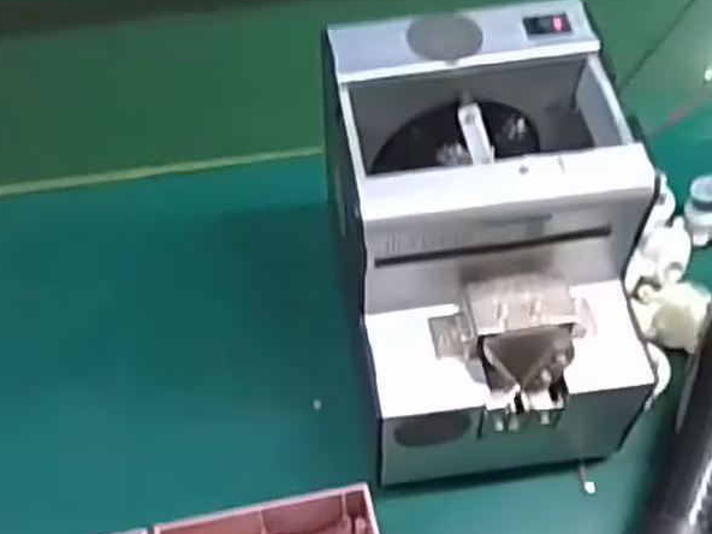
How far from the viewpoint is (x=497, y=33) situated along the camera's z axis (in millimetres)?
420

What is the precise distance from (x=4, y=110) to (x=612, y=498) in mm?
492

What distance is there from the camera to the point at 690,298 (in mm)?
470

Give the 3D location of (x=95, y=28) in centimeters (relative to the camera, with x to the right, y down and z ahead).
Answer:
(-21.0, -18.8, 71.1)

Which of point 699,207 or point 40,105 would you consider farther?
point 40,105

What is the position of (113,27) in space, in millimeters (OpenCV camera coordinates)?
(-198, -192, 722)

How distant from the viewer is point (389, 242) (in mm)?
369

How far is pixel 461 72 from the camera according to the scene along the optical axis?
1.351ft

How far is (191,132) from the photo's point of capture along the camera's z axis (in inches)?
29.47

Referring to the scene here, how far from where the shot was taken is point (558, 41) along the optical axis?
16.43 inches

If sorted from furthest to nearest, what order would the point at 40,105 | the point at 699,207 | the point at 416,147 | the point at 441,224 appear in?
1. the point at 40,105
2. the point at 699,207
3. the point at 416,147
4. the point at 441,224

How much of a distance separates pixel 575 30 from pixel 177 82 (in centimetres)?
42.0

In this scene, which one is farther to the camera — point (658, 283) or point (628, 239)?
point (658, 283)

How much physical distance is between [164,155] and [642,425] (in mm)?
452

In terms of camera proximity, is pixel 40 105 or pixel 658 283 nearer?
pixel 658 283

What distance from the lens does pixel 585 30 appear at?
1.379 feet

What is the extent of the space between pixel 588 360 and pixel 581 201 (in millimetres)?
74

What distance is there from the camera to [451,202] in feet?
1.204

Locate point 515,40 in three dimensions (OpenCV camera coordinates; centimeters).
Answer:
(7.2, -10.2, 41.6)

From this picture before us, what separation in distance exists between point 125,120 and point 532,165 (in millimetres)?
430

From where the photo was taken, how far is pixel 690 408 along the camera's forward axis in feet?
1.405

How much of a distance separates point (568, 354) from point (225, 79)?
0.492m

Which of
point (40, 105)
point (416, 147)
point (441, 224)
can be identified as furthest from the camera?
point (40, 105)
